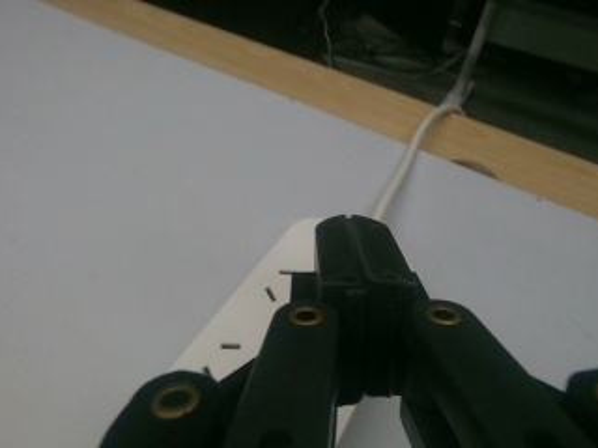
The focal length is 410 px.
**is point (184,86) further away than 70 centimetres from cam
Return a boolean.**
false

**is point (580,232) further away than 70 centimetres from cam
Return a boolean.**
false

**is point (105,344) further away than 30 centimetres from cam
Return a boolean.**
false

**is point (440,167) further away than 50 centimetres from cam
Return a boolean.**
false

**is point (554,43) further away than 240 centimetres from cam
Return a boolean.**
false

**is point (578,51) further away than 230 centimetres from cam
Return a boolean.**
false

